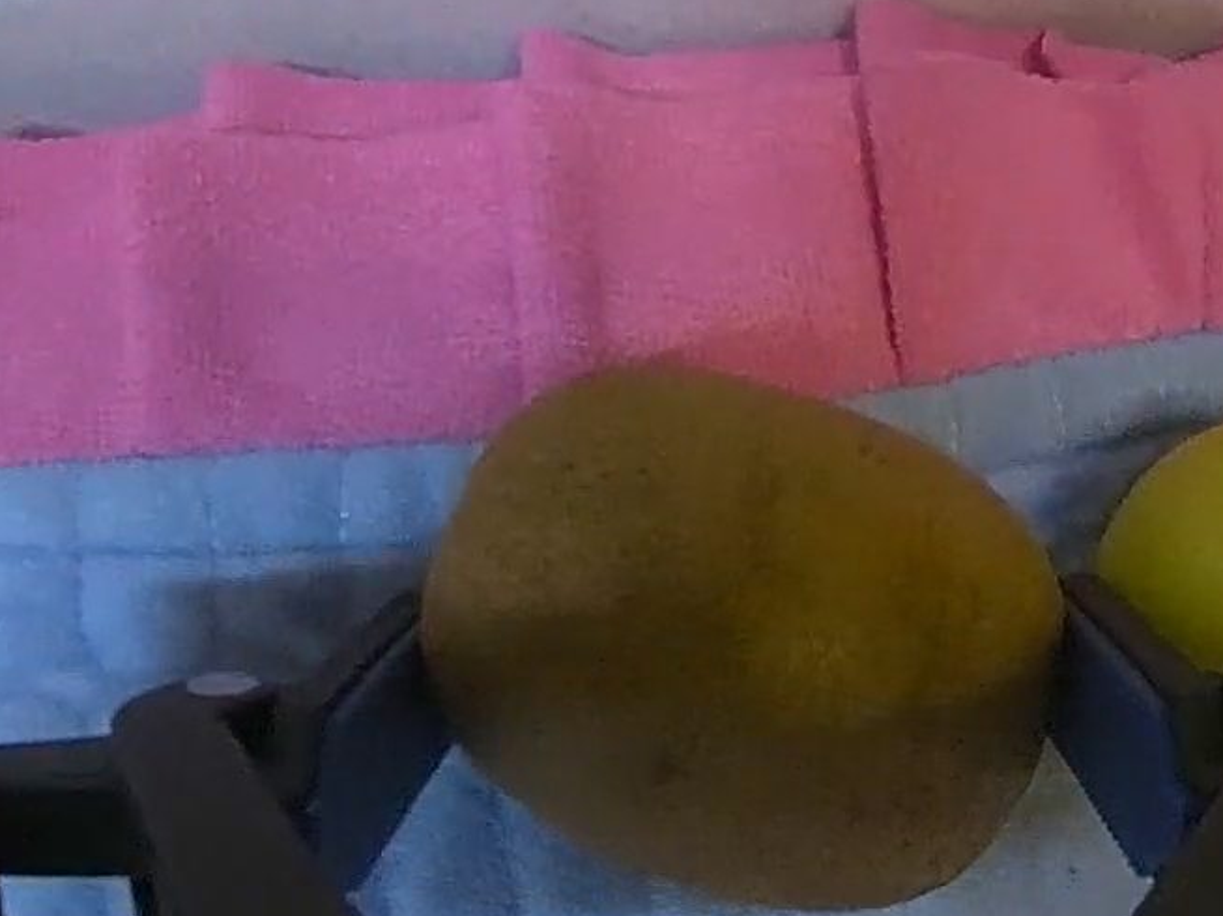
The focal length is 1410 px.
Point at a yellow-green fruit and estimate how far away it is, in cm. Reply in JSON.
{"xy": [745, 638], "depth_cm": 11.7}
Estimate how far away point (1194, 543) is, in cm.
14.5
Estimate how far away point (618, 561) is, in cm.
11.9
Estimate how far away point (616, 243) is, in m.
0.180
